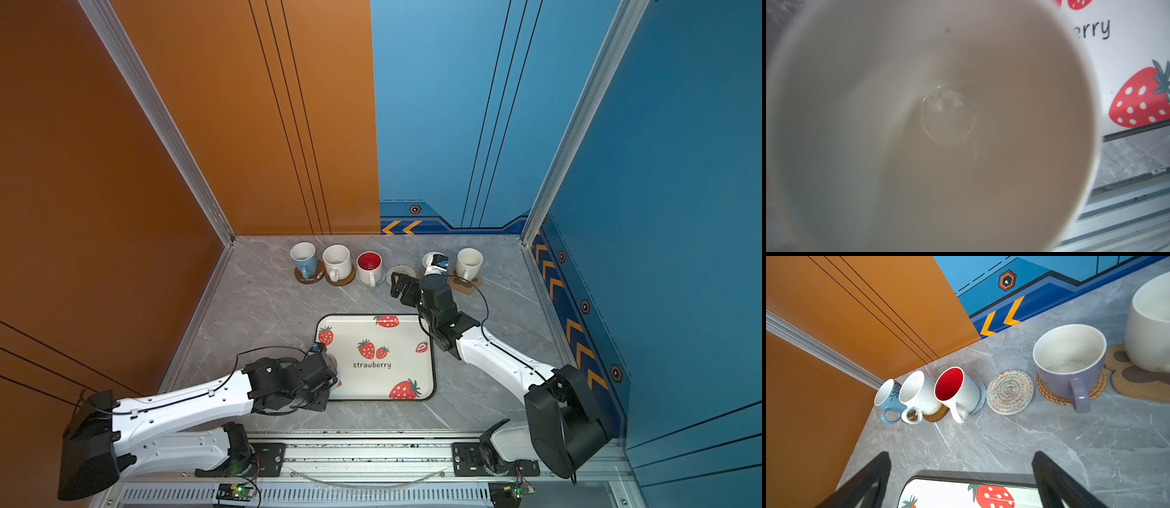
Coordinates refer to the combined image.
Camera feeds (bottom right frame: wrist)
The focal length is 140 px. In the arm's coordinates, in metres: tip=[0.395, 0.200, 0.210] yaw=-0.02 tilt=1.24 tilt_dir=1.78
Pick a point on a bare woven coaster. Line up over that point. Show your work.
Bare woven coaster: pixel (1009, 392)
Spot straight below the gripper: (1028, 483)
Error right in the picture ≈ 0.004 m
Error up in the picture ≈ 0.158 m
Picture right, in the arm's axes = (cos(yaw), sin(yaw)) = (cos(-0.02), sin(-0.02)) = (1.000, -0.020)
Picture up, in the arm's axes = (-sin(yaw), cos(yaw)) = (0.020, 1.000)
Move = error right × picture right + error up × picture up = 0.004 × (1.000, -0.020) + 0.158 × (0.020, 1.000) = (0.007, 0.158) m
Target = tip + move = (0.395, 0.200) + (0.007, 0.158) = (0.402, 0.358) m
Length of the move = √(0.007² + 0.158²) = 0.158 m
Lined up already (within 0.02 m)? 0.158 ≥ 0.02, so no
